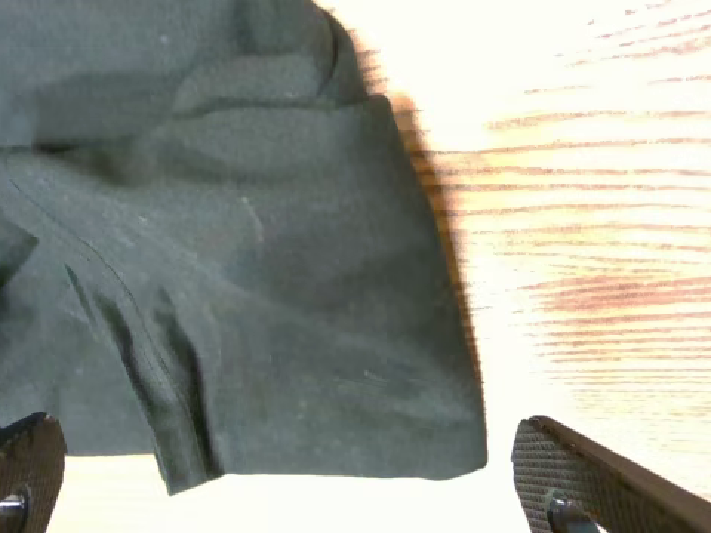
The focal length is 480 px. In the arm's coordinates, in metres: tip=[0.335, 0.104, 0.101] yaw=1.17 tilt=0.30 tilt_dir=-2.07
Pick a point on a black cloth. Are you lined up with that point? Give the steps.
Black cloth: at (208, 148)
Where the gripper would land: (365, 258)
Gap right in the picture ≈ -0.064 m
Gap up in the picture ≈ 0.038 m
Picture right, in the arm's axes = (cos(yaw), sin(yaw)) = (cos(1.17), sin(1.17)) = (0.390, 0.921)
Picture up, in the arm's axes = (-sin(yaw), cos(yaw)) = (-0.921, 0.390)
Move = gap right × picture right + gap up × picture up = -0.064 × (0.390, 0.921) + 0.038 × (-0.921, 0.390) = (-0.060, -0.044) m
New position = tip + move = (0.335, 0.104) + (-0.060, -0.044) = (0.275, 0.060) m
Length of the move = √((-0.060)² + (-0.044)²) = 0.074 m
Lined up (within 0.02 m)? 0.074 ≥ 0.02, so no
